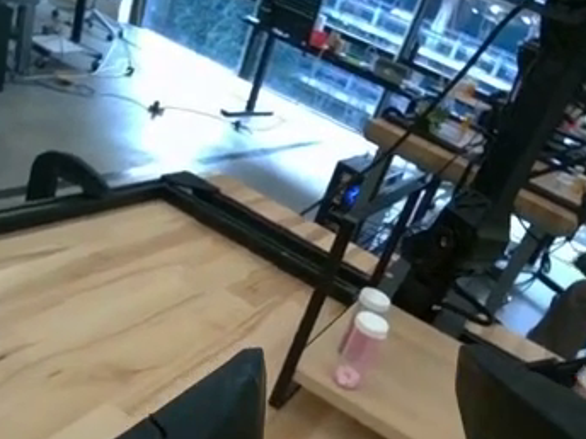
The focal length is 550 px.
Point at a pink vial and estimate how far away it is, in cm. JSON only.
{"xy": [367, 336], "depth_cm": 42.3}
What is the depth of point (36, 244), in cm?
54.4
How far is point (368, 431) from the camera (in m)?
0.48
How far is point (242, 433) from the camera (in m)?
0.08
